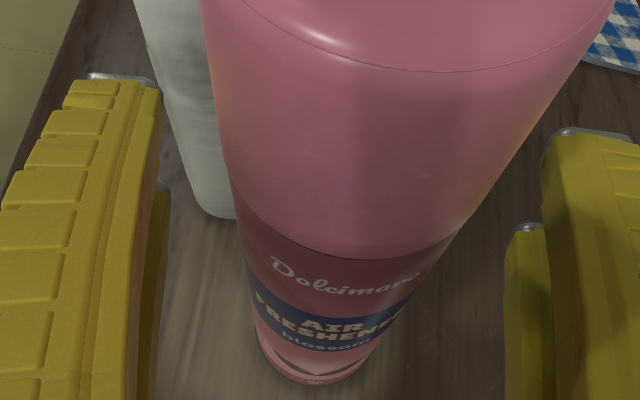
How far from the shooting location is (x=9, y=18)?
1.353m

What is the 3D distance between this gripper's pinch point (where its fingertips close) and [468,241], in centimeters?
15.6

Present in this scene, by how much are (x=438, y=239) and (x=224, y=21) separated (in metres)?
0.057

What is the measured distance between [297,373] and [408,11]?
0.190 meters

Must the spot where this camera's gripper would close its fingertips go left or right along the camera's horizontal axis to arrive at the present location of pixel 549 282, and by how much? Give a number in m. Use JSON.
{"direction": "right", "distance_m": 0.048}

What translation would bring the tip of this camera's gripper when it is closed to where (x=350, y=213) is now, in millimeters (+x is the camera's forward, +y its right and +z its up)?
(-62, -3, -7)

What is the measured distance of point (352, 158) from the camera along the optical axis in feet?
0.233

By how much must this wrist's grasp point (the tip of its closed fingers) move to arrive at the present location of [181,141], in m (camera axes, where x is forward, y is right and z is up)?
(0.075, -0.063, 0.018)

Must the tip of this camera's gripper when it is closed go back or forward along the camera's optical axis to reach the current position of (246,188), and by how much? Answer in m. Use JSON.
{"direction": "back", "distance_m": 0.048}

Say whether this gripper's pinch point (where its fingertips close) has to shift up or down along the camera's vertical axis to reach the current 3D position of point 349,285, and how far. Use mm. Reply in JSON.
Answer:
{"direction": "down", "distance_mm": 23}

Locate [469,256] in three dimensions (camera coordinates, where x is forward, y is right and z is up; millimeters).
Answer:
(280, 75, -29)

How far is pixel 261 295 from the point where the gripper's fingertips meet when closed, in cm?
4.1

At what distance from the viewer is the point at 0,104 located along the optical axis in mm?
1242

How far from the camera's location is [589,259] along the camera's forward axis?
9.7 cm

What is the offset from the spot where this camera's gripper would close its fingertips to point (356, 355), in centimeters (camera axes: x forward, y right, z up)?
(4.9, 0.6, -6.0)

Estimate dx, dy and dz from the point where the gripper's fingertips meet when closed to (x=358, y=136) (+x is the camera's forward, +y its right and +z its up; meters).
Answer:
(-0.080, -0.003, 0.003)

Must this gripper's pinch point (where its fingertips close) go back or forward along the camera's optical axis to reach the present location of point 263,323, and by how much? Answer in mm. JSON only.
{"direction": "forward", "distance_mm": 41}

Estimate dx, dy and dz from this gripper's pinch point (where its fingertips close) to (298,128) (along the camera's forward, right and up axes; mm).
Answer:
(-77, -10, 4)

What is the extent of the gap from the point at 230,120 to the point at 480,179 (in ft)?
0.126

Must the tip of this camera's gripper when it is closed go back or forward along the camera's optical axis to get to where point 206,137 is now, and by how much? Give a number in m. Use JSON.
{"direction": "forward", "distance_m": 0.063}
